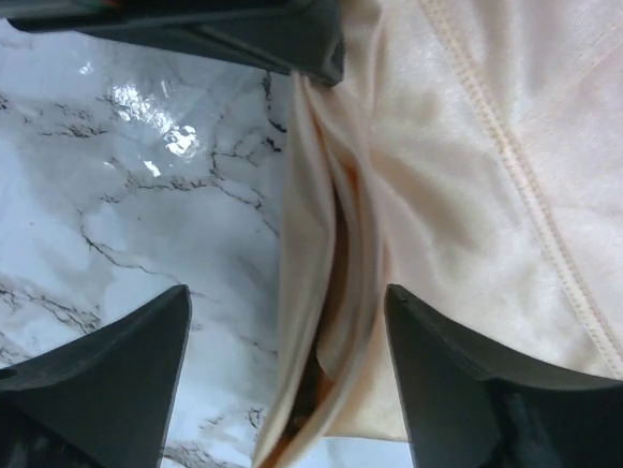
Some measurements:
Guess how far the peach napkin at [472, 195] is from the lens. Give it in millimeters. Maybe 164 mm.
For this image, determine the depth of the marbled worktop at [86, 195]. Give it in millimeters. 163 mm.
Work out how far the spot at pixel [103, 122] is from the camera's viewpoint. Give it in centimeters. Around 15.3 cm.
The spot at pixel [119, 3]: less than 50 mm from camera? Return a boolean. false
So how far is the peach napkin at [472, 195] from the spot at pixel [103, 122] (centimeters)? They're about 14.1 cm apart.
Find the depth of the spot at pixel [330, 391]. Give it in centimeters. Its depth is about 15.1 cm.
